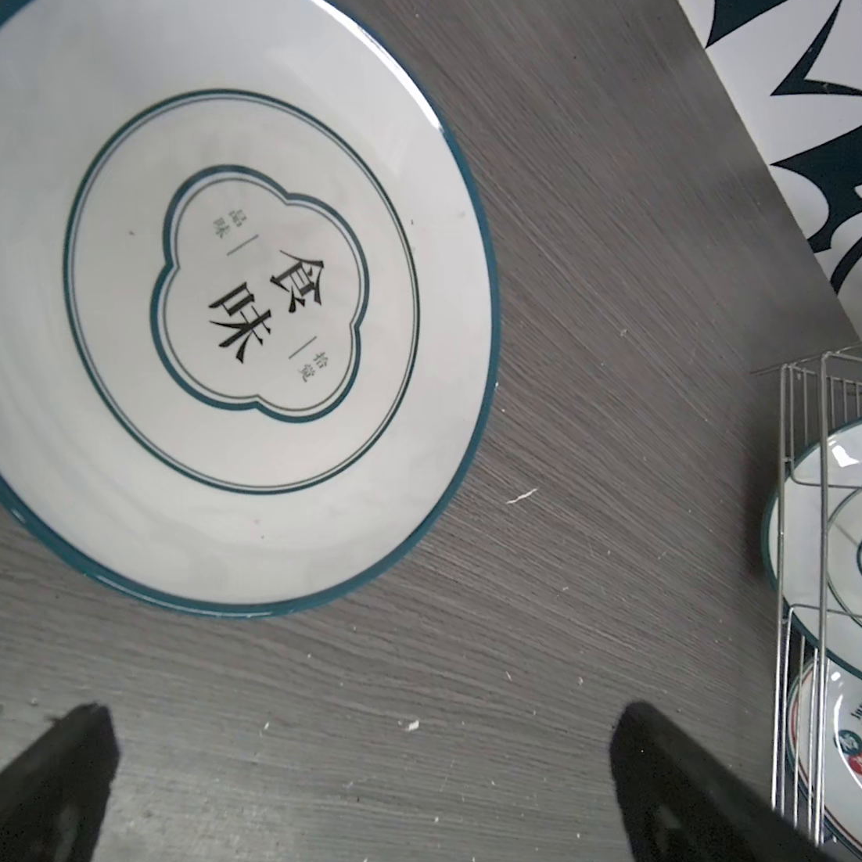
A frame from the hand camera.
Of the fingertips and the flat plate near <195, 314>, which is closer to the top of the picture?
The flat plate near <195, 314>.
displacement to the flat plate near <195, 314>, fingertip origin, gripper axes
Left by 52 mm, up by 44 mm, forward by 113 mm.
